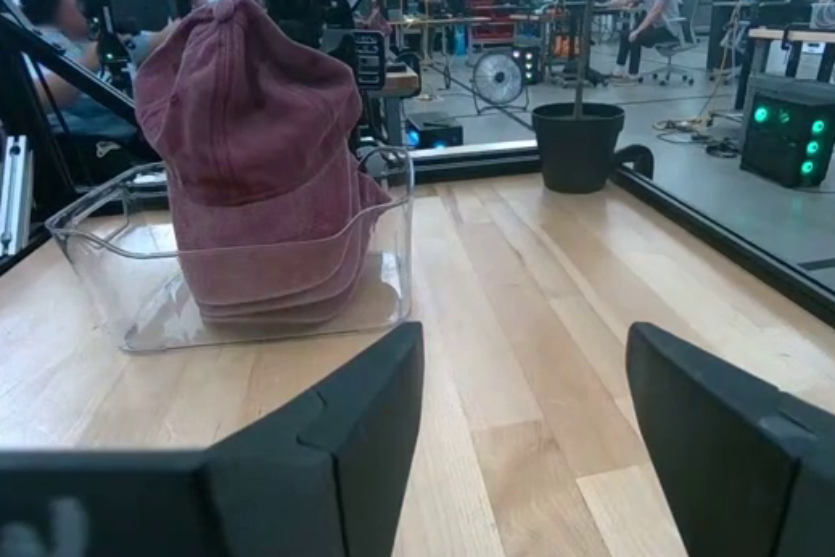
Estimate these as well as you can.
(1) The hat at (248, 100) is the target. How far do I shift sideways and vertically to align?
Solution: 17.0 cm left and 3.7 cm up, then it's aligned.
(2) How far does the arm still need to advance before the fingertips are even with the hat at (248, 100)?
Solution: About 29.4 cm.
